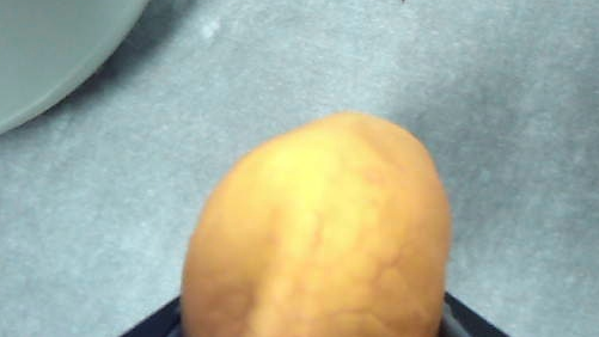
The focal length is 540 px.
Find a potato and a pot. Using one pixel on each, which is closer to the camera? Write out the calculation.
Potato: at (317, 295), depth: about 8.5 cm
Pot: at (18, 8), depth: about 17.3 cm
Depths: 8.5 < 17.3
Closer to the camera: potato
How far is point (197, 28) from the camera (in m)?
0.246
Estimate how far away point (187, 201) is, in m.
0.241
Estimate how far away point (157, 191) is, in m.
0.243
